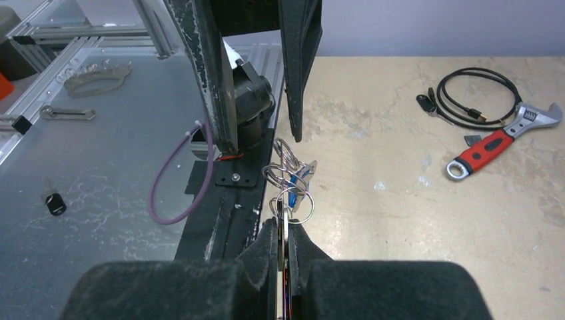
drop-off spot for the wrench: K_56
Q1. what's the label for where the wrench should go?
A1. the wrench should go to K_56.

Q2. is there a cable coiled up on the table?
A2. yes, there's a coiled cable on the table.

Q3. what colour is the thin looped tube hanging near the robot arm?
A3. purple

Q4. what's the real distance the black-headed key @ x=53, y=202 to point x=376, y=237
In inches, please. No need to be exact. Tell me briefly.
A4. Somewhere around 20 inches.

Q5. Is the spot @ x=96, y=77 farther from the camera than point x=399, y=137, or is it the other way around? Tell me briefly.
A5. The spot @ x=96, y=77, I'd say.

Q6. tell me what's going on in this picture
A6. a robot gripper is over a workbench with a bunch of metal rings by its fingers, and tools, a coiled cable and some other bits are lying around.

